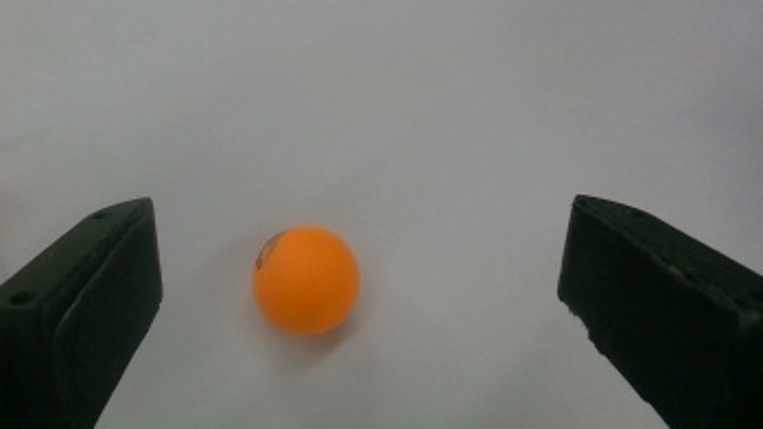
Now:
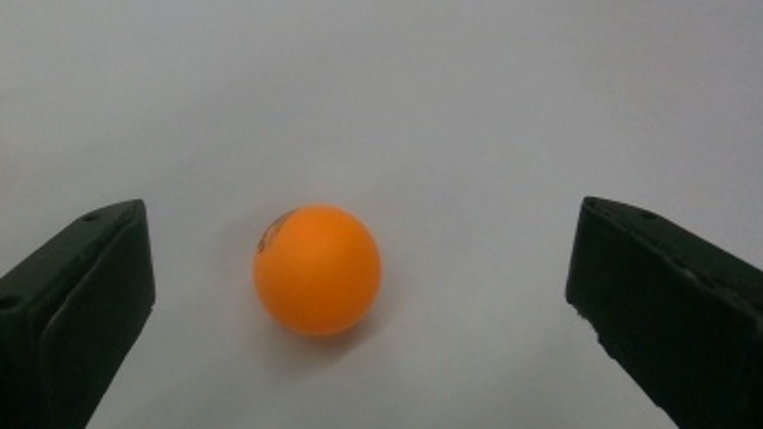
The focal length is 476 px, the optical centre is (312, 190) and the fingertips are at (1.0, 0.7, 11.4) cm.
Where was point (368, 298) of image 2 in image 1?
[350, 301]
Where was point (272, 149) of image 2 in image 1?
[258, 179]
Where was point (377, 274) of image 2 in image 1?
[356, 280]
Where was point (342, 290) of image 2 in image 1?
[328, 296]
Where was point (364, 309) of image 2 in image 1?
[347, 311]
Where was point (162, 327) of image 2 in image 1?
[171, 335]
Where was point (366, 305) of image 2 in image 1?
[349, 307]
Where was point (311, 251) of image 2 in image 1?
[300, 265]
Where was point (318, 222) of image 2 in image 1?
[305, 240]
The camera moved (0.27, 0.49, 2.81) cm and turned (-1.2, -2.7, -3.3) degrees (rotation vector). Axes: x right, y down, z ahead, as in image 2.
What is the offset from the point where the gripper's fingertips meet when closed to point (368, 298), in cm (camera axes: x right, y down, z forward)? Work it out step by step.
Match in image 1: (350, 301)
Lens distortion: small
Corrected for the turn = (350, 301) rotated by (1.2, 2.7, 3.3) degrees = (366, 294)
Parallax in y = 294 - 298 = -4 px, too small to triangulate
Depth ≈ 14.1 cm
Right of the camera = (x - centre x) × depth / focal length = (368 - 312) × 14.1 / 476 = 1.7 cm
Down from the camera = (y - centre y) × depth / focal length = (298 - 190) × 14.1 / 476 = 3.2 cm
Offset = (right, down, depth) - fingertips = (1.7, 3.2, 14.1) - (1.0, 0.7, 11.4) = (0.7, 2.5, 2.7) cm
Between the fingers? no
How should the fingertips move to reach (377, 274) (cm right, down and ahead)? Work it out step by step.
Match in image 1: (356, 280)
Lens distortion: small
Corrected for the turn = (356, 280) rotated by (1.2, 2.7, 3.3) degrees = (374, 273)
Parallax in x = 374 - 377 = -3 px, too small to triangulate
Depth ≈ 14.3 cm
Right of the camera = (x - centre x) × depth / focal length = (377 - 312) × 14.3 / 476 = 2.0 cm
Down from the camera = (y - centre y) × depth / focal length = (274 - 190) × 14.3 / 476 = 2.5 cm
Offset = (right, down, depth) - fingertips = (2.0, 2.5, 14.3) - (1.0, 0.7, 11.4) = (1.0, 1.8, 2.9) cm
Between the fingers? no
